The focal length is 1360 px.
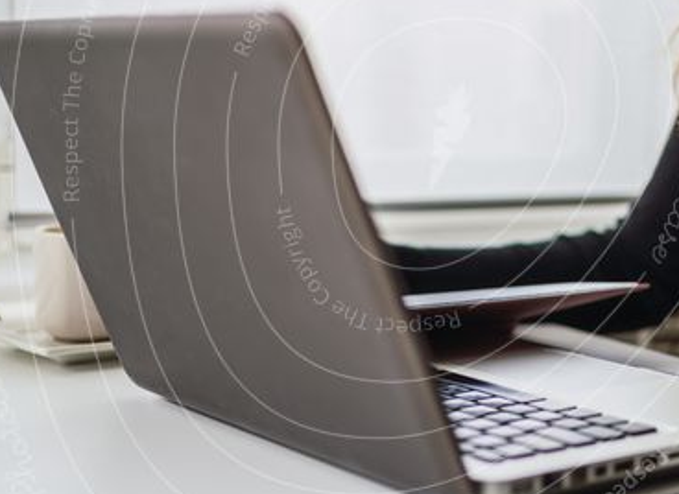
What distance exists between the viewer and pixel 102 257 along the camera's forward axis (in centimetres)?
77

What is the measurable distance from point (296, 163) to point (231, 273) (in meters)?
0.14

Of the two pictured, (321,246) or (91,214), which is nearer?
(321,246)

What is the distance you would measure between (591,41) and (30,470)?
1.00 m

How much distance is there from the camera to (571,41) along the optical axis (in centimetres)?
150

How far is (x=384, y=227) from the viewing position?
136 centimetres

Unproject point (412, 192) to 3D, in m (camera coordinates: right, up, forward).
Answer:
(0.07, 0.06, 1.39)

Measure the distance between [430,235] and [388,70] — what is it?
0.57 feet

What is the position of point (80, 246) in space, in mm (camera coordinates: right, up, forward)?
(-148, 1, 792)

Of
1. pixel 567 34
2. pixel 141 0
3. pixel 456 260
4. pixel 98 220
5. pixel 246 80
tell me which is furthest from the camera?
pixel 567 34

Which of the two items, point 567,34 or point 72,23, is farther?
point 567,34

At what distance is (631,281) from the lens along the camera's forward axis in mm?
1145

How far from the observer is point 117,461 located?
27.2 inches

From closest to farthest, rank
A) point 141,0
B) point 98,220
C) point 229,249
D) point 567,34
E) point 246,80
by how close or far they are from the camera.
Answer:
point 246,80, point 229,249, point 98,220, point 141,0, point 567,34

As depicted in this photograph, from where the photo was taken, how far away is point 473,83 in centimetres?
144

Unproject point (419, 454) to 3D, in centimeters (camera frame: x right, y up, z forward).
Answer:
(3, -8, 56)

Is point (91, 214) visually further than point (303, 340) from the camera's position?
Yes

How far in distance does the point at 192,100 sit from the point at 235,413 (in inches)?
8.5

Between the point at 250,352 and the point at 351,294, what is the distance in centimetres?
16

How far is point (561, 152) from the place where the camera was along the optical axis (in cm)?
149

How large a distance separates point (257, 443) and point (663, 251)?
556mm

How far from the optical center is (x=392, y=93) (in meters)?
1.39

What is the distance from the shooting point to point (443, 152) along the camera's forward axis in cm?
141
